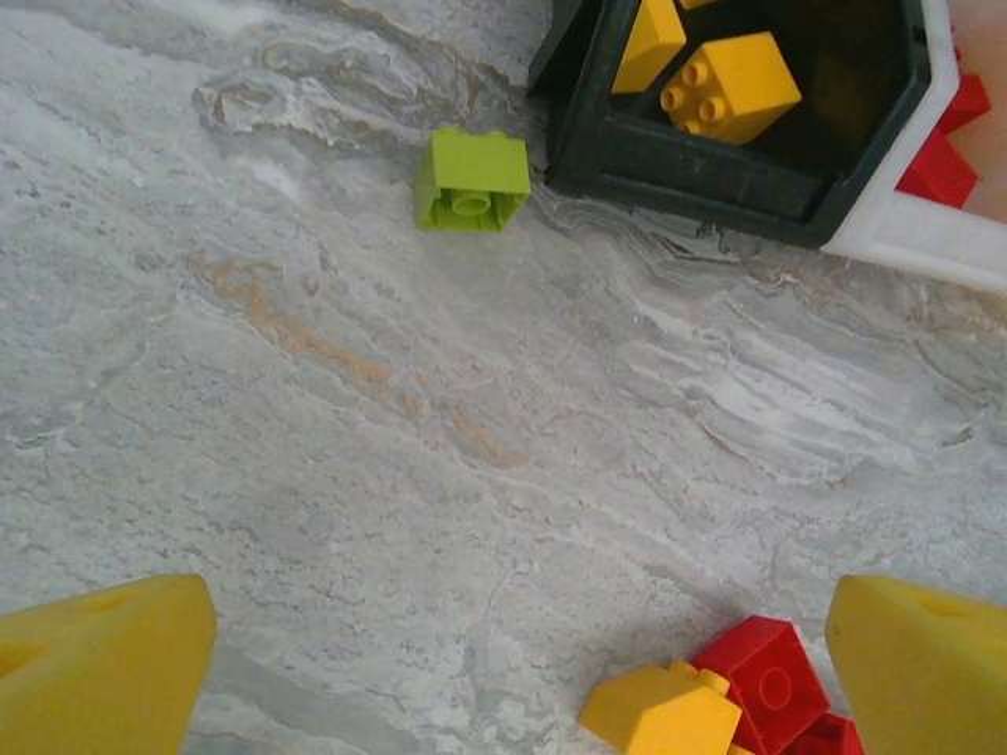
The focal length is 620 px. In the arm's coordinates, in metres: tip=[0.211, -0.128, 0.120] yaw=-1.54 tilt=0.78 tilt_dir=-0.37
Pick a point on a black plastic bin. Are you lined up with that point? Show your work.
Black plastic bin: at (789, 187)
Spot straight below the gripper: (394, 576)
Gap right in the picture ≈ 0.132 m
Gap up in the picture ≈ 0.137 m
Picture right, in the arm's axes = (cos(yaw), sin(yaw)) = (cos(-1.54), sin(-1.54)) = (0.031, -1.000)
Picture up, in the arm's axes = (-sin(yaw), cos(yaw)) = (1.000, 0.031)
Move = gap right × picture right + gap up × picture up = 0.132 × (0.031, -1.000) + 0.137 × (1.000, 0.031) = (0.141, -0.128) m
New position = tip + move = (0.211, -0.128) + (0.141, -0.128) = (0.352, -0.256) m
Length of the move = √(0.141² + (-0.128)²) = 0.190 m
Lined up (within 0.02 m)? 0.190 ≥ 0.02, so no
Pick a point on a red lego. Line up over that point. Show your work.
Red lego: at (760, 656)
Spot straight below the gripper: (394, 576)
Gap right in the picture ≈ 0.119 m
Gap up in the picture ≈ -0.028 m
Picture right, in the arm's axes = (cos(yaw), sin(yaw)) = (cos(-1.54), sin(-1.54)) = (0.031, -1.000)
Picture up, in the arm's axes = (-sin(yaw), cos(yaw)) = (1.000, 0.031)
Move = gap right × picture right + gap up × picture up = 0.119 × (0.031, -1.000) + (-0.028) × (1.000, 0.031) = (-0.024, -0.120) m
New position = tip + move = (0.211, -0.128) + (-0.024, -0.120) = (0.187, -0.248) m
Length of the move = √((-0.024)² + (-0.120)²) = 0.122 m
Lined up before the move (within 0.02 m)? 0.122 ≥ 0.02, so no
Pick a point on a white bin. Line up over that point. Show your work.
White bin: at (892, 228)
Spot straight below the gripper: (394, 576)
Gap right in the picture ≈ 0.186 m
Gap up in the picture ≈ 0.131 m
Picture right, in the arm's axes = (cos(yaw), sin(yaw)) = (cos(-1.54), sin(-1.54)) = (0.031, -1.000)
Picture up, in the arm's axes = (-sin(yaw), cos(yaw)) = (1.000, 0.031)
Move = gap right × picture right + gap up × picture up = 0.186 × (0.031, -1.000) + 0.131 × (1.000, 0.031) = (0.137, -0.182) m
New position = tip + move = (0.211, -0.128) + (0.137, -0.182) = (0.348, -0.310) m
Length of the move = √(0.137² + (-0.182)²) = 0.228 m
Lined up before the move (within 0.02 m)? 0.228 ≥ 0.02, so no
